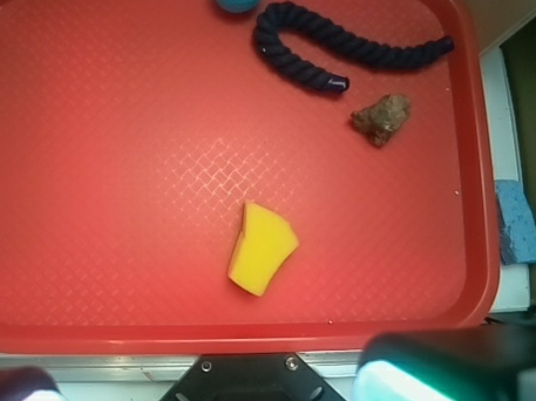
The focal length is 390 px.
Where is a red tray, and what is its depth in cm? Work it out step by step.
Location: (480, 202)
Edges: (218, 11), (218, 352)
Apparent size = 352 - 11 = 341 px
Real size ~ 26.5 cm
Distance = focal length * real size / apparent size = 390 * 26.5 / 341 = 30.3 cm
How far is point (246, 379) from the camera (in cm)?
27.0
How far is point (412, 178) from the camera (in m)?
0.296
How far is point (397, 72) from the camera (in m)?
0.300
